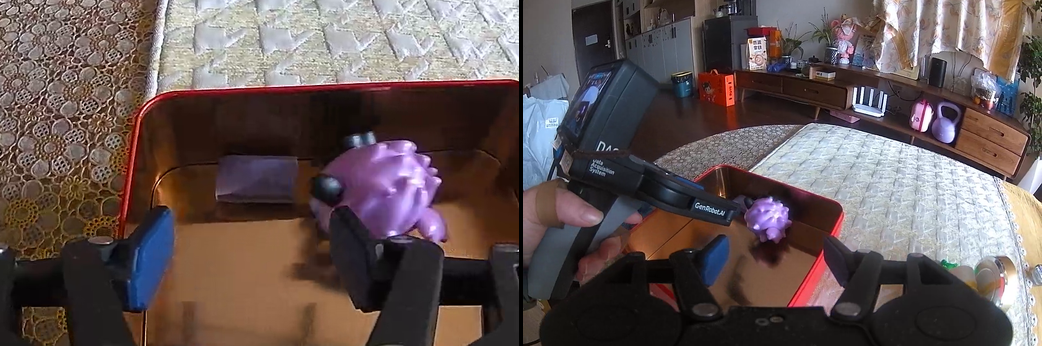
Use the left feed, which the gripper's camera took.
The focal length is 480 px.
Distance (the small purple card at (256, 180), the red tin box at (451, 84)) - 3.8 in
gripper opening for the small purple card at (256, 180) - 0.9 in
the purple spiky toy at (384, 188) distance from lens - 6.8 in
the small purple card at (256, 180) length - 1.5 in
